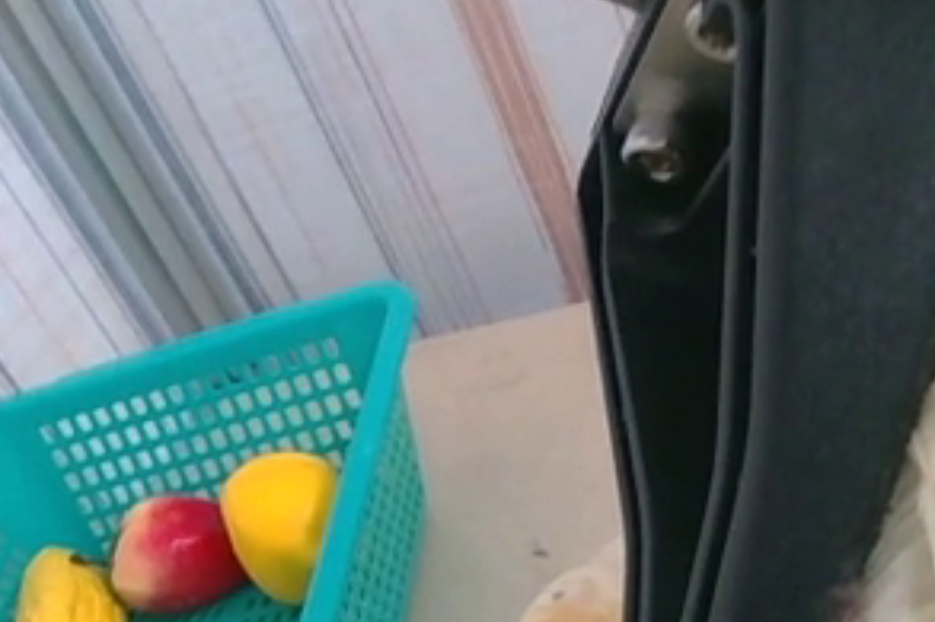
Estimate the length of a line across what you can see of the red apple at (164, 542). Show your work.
Physical size ~ 5.7 cm
Edge pixels: (147, 499), (190, 609)
Size in the image = sqrt((190 - 147)**2 + (609 - 499)**2) = 118 px
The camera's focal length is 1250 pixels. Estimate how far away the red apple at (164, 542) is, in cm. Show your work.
Depth = focal length * physical size / size in the image = 1250 * 5.7 / 118 = 60.4 cm
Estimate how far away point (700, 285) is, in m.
0.116
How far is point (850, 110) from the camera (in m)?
0.075
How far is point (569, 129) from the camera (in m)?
0.730
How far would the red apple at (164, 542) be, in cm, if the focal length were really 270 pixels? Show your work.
Depth = focal length * physical size / size in the image = 270 * 5.7 / 118 = 13.0 cm
